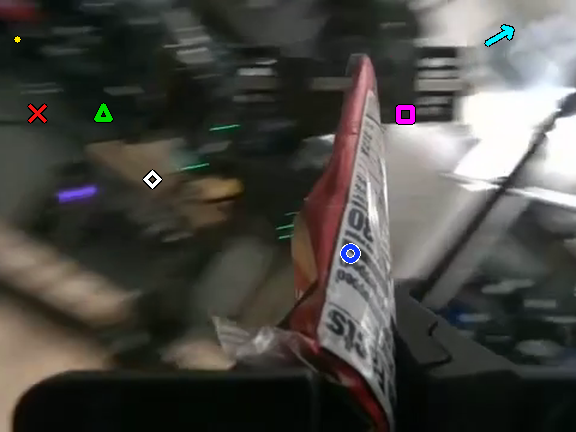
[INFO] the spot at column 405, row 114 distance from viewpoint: 0.31 metres
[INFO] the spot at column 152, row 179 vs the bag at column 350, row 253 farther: the spot at column 152, row 179
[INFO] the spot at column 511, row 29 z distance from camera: 2.47 metres
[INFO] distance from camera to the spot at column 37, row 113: 4.20 metres
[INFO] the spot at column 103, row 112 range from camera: 4.21 metres
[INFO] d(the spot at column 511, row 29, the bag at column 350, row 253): 3.08 metres
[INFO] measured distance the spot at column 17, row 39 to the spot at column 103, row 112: 1.05 metres
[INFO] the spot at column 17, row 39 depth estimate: 4.09 metres
